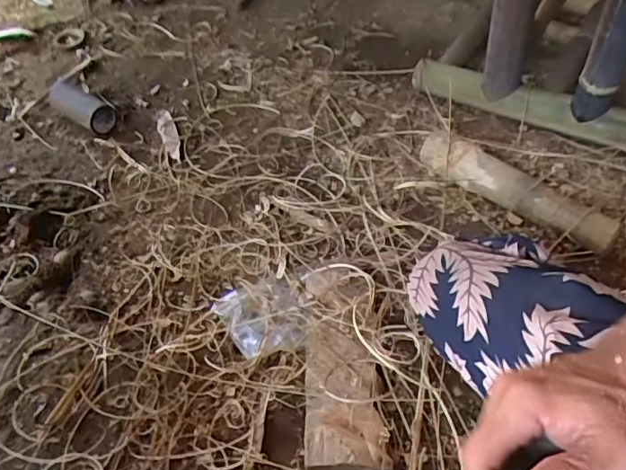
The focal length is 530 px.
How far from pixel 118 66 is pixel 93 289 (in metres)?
0.63

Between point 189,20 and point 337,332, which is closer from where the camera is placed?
point 337,332

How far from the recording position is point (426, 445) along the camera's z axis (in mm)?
689

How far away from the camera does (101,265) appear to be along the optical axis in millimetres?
921

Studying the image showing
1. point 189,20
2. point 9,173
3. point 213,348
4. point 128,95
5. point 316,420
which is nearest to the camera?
point 316,420

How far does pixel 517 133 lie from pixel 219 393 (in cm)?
75.6

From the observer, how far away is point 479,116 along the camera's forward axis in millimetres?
1102

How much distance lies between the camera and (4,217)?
0.98 metres

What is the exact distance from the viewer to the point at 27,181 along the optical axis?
3.442ft

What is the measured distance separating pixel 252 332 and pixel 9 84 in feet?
3.00

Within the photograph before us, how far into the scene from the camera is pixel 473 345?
556 millimetres

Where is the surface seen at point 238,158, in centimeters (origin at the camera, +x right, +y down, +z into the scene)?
(-14.9, -15.3, 105.3)

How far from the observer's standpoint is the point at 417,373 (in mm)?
751

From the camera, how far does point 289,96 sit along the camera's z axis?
1169 mm

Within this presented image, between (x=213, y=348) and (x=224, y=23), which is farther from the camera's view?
(x=224, y=23)

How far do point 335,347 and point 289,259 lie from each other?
200mm

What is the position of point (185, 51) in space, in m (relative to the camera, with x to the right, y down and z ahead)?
(-0.314, -0.452, 1.294)

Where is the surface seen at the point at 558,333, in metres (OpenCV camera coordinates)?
(0.224, 0.090, 0.478)

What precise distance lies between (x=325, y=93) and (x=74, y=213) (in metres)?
0.58

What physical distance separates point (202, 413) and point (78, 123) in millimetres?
710

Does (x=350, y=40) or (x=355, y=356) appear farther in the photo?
(x=350, y=40)

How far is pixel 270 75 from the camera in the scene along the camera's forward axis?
120.3 cm

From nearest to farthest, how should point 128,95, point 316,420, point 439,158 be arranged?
point 316,420
point 439,158
point 128,95
